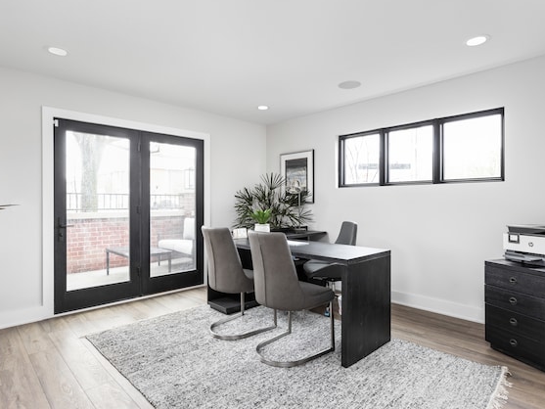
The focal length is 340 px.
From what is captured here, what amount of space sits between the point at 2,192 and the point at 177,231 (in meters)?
1.94

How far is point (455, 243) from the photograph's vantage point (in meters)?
3.58

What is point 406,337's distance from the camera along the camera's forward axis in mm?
3024

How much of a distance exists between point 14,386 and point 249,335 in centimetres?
169

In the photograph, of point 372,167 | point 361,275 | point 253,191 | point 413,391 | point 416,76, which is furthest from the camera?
point 253,191

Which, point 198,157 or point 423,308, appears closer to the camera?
point 423,308

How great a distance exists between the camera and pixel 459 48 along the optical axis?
2.86 meters

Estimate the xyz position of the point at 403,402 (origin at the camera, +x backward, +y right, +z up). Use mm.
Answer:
(-2035, 792, -1196)

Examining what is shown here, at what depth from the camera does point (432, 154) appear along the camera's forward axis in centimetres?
385

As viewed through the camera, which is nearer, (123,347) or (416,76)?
(123,347)

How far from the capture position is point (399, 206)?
13.3 ft

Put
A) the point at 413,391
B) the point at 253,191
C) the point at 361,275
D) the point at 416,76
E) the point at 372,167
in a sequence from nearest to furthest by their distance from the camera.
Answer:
the point at 413,391
the point at 361,275
the point at 416,76
the point at 372,167
the point at 253,191

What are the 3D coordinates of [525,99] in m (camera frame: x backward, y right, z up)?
(-3.11, 2.35, 0.98)

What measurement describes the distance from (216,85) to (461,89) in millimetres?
2634

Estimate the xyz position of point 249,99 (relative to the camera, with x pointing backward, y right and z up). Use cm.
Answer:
(-430, -30, 135)

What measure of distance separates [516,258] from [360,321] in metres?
1.37

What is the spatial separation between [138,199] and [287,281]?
8.33 ft

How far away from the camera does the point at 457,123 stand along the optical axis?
3.67 m

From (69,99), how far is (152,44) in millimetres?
1494

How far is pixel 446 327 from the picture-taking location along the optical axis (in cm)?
325

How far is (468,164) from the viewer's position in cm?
359

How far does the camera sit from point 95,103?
12.6ft

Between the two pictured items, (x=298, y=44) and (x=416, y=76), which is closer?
(x=298, y=44)
